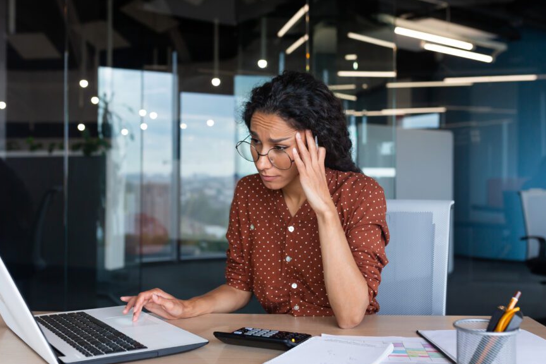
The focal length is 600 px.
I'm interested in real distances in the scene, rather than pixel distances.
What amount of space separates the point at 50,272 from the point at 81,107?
1092mm

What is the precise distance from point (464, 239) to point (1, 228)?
3320 mm

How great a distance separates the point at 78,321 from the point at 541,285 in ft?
12.6

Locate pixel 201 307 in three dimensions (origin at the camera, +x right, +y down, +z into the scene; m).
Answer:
(-0.18, 0.32, 1.53)

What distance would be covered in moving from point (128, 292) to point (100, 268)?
0.26 meters

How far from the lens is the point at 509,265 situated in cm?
446

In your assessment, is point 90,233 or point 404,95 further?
point 404,95

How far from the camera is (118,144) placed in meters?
4.03

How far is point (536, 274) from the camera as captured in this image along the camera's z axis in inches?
166

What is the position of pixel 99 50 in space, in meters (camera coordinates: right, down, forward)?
(-1.17, -0.88, 4.00)

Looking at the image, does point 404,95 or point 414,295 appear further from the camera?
point 404,95

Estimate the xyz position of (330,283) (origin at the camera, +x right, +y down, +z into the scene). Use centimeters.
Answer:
(14, 24, 144)

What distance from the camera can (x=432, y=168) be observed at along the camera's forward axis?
15.2ft

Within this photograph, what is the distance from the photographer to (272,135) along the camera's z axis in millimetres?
1651

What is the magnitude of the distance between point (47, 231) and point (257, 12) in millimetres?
2166

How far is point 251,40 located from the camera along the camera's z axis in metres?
4.39

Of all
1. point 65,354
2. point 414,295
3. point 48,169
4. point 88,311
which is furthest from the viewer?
point 48,169

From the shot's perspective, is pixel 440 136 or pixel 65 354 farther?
pixel 440 136

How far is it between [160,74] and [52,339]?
10.5 ft

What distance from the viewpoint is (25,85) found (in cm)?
381

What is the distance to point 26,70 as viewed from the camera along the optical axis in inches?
150

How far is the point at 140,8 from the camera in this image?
13.8 ft

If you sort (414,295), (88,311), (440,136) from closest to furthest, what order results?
(88,311), (414,295), (440,136)
